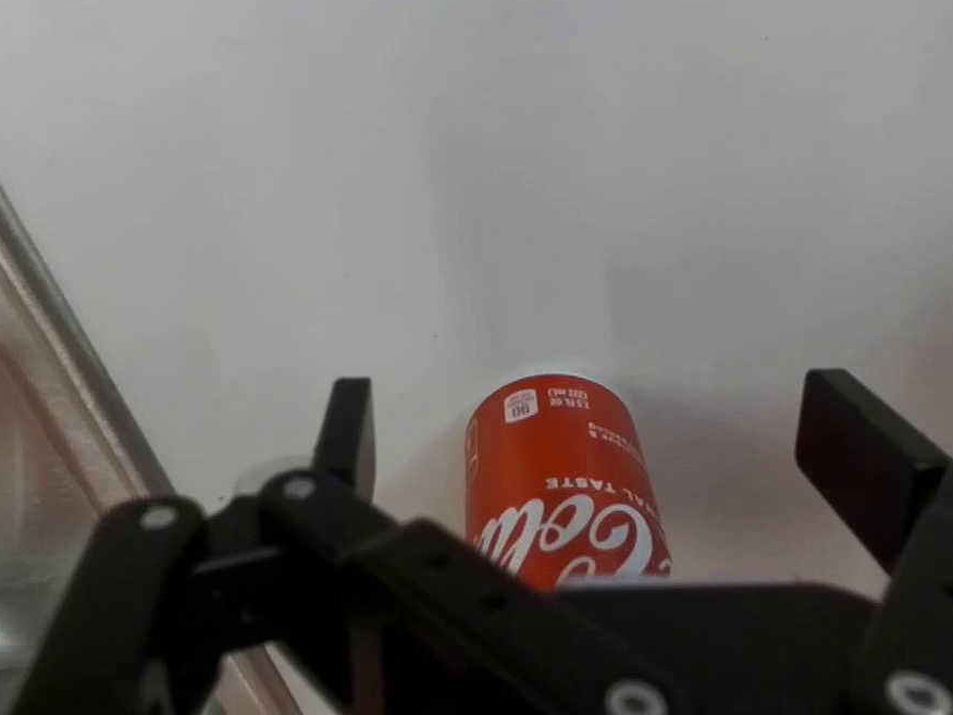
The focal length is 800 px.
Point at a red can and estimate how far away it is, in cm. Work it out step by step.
Location: (555, 465)
Opposite edges: (465, 491), (647, 470)
Span in the image = √((647 - 465)² + (491 - 470)²) = 183 px
Actual span ≈ 5.5 cm
Depth = focal length × actual span / span in the image = 800 × 5.5 / 183 = 24.0 cm
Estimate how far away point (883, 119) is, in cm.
21.2
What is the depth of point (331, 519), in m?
0.11
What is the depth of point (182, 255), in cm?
23.9
